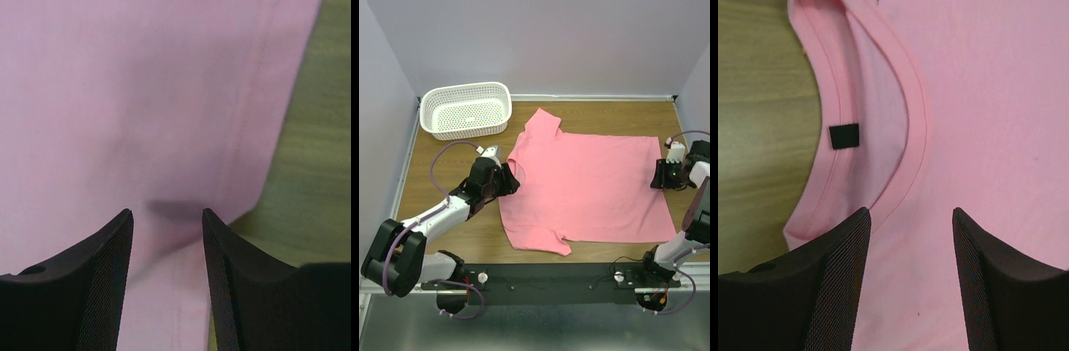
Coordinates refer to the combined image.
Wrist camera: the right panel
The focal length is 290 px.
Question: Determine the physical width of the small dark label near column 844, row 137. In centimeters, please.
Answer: Maybe 1.8 centimeters.

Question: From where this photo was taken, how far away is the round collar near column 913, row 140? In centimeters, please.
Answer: About 21.6 centimeters from the camera.

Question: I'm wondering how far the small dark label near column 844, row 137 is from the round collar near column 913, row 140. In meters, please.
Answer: Close to 0.052 meters.

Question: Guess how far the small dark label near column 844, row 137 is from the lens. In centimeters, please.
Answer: Maybe 19.0 centimeters.

